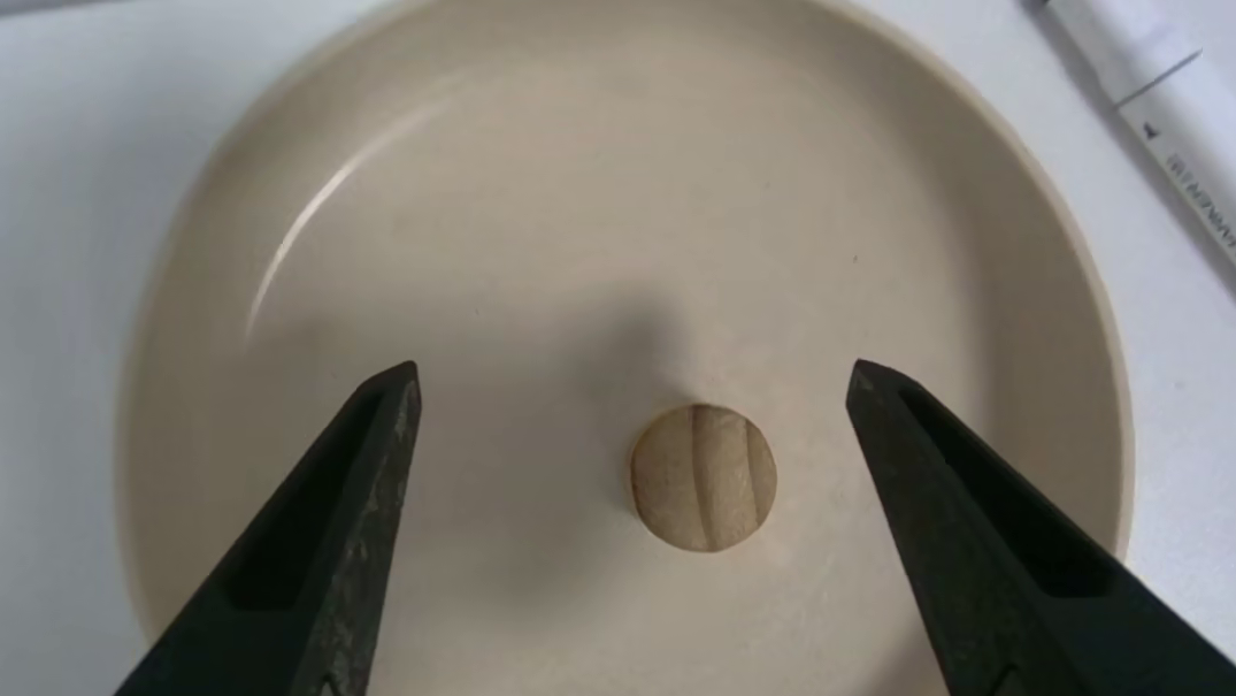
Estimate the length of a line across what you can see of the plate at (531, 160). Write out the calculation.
Real span ≈ 21.1 cm
Edge pixels: (123, 392), (1127, 392)
Apparent span = 1127 - 123 = 1004 px
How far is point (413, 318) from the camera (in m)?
0.192
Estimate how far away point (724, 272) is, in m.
0.189
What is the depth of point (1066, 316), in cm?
15.7
